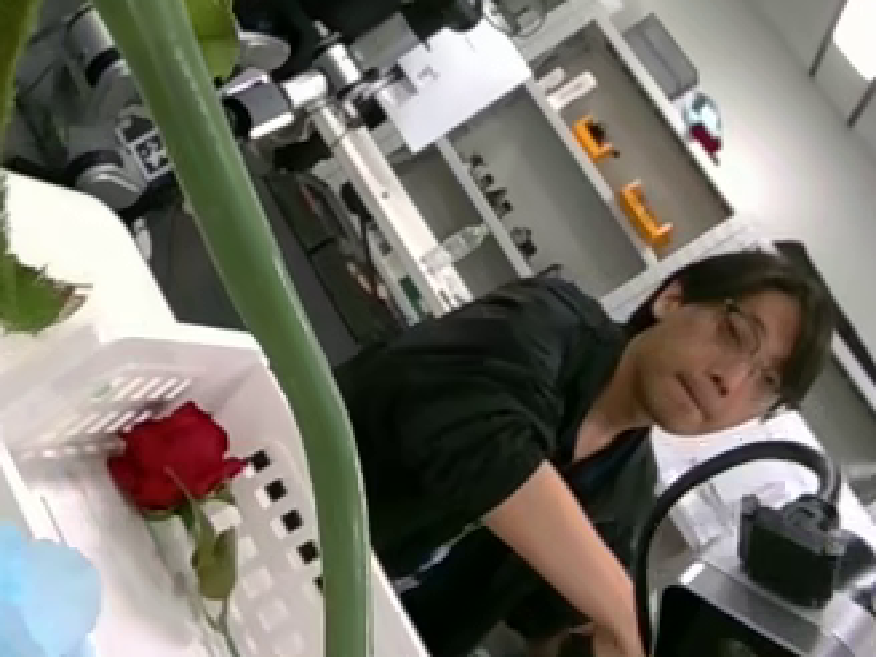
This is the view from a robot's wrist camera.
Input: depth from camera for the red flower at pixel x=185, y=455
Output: Approximately 712 mm.
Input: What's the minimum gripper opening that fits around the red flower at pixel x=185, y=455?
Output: Approximately 84 mm.
